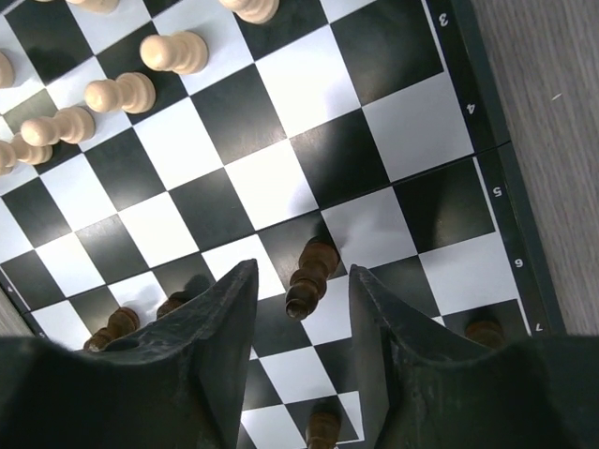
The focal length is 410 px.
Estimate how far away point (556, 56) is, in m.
0.147
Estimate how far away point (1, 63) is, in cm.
17.6
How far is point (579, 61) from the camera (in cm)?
14.6
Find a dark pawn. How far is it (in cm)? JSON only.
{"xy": [319, 261], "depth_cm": 16.6}
